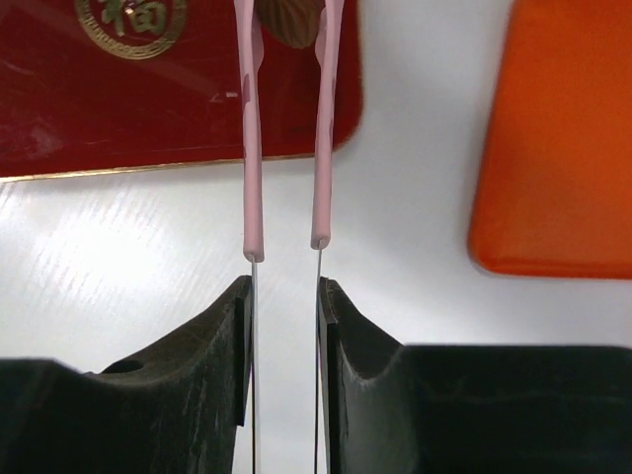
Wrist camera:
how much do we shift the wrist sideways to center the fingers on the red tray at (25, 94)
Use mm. I'd say 144 millimeters left.
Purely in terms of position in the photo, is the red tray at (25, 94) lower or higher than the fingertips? The red tray at (25, 94) is higher in the photo.
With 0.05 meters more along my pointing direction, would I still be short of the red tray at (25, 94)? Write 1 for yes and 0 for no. 1
